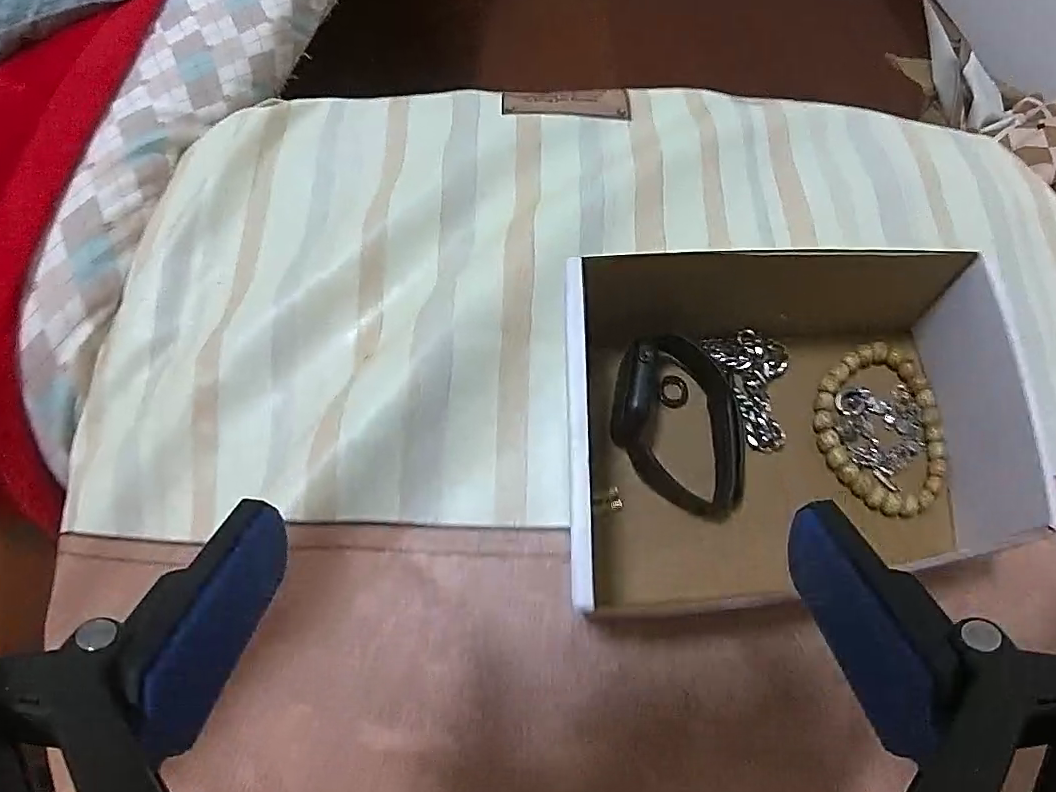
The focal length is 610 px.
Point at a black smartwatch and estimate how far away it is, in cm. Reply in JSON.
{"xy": [637, 398], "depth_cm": 23.0}
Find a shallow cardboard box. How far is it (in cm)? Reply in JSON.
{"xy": [648, 556], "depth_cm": 23.1}
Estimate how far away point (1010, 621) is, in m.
0.198
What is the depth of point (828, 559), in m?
0.092
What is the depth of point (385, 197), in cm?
31.5
